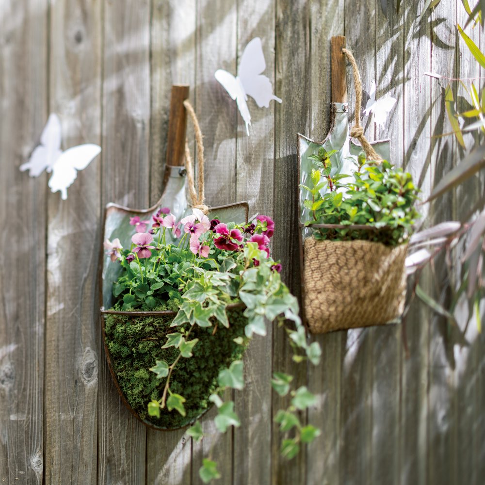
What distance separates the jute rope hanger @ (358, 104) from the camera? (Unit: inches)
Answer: Depth: 57.0 in.
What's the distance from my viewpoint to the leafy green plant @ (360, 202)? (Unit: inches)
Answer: About 50.3 in.
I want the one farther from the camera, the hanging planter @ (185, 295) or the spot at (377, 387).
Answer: The spot at (377, 387) sits farther back.
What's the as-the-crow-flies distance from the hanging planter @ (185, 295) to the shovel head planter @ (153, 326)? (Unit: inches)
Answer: Around 3.7 in.
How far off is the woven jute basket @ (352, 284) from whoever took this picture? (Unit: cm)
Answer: That's 126.2 cm.
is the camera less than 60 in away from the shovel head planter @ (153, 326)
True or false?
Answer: true
